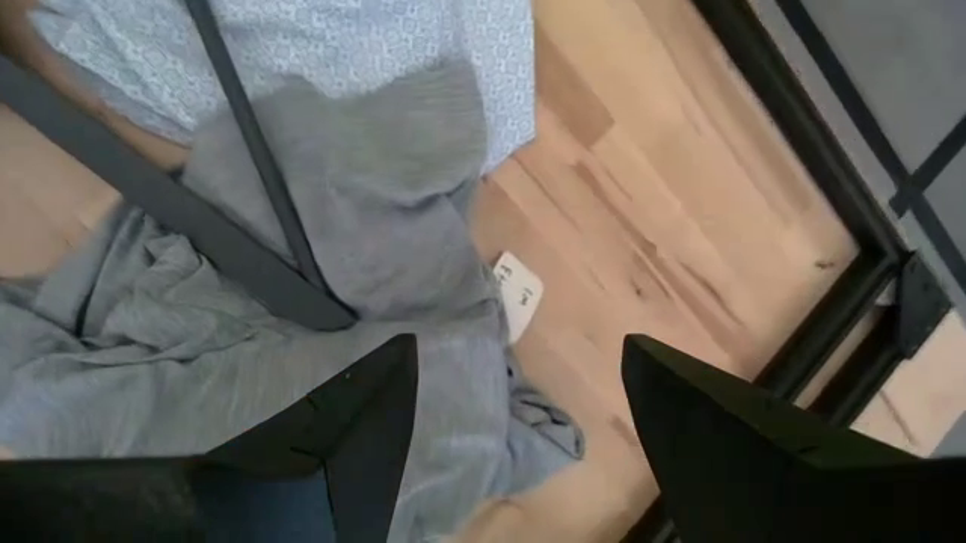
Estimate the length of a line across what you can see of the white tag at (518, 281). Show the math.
Real size ≈ 4.6 cm
Opposite edges: (512, 253), (529, 325)
Size in pixels = √((529 − 512)² + (325 − 253)²) = 74 px
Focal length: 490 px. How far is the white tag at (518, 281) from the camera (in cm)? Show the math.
Depth = focal length × real size / size in pixels = 490 × 4.6 / 74 = 30.5 cm
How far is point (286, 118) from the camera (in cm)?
25.2
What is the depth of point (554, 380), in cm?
32.1
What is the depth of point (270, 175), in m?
0.25
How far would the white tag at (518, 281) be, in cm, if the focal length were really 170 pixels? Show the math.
Depth = focal length × real size / size in pixels = 170 × 4.6 / 74 = 10.6 cm
